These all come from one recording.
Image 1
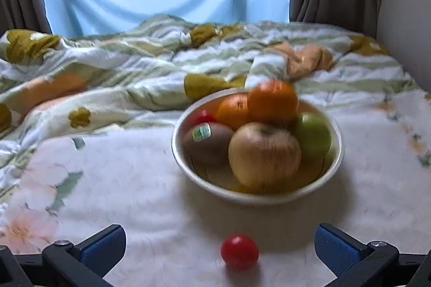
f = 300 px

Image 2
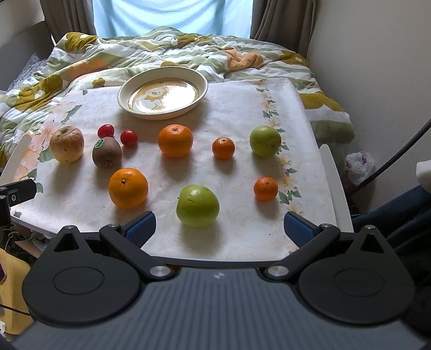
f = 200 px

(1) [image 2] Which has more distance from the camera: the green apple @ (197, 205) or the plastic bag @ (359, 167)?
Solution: the plastic bag
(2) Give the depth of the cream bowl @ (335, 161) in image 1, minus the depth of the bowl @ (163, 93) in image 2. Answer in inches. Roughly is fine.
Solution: -5 inches
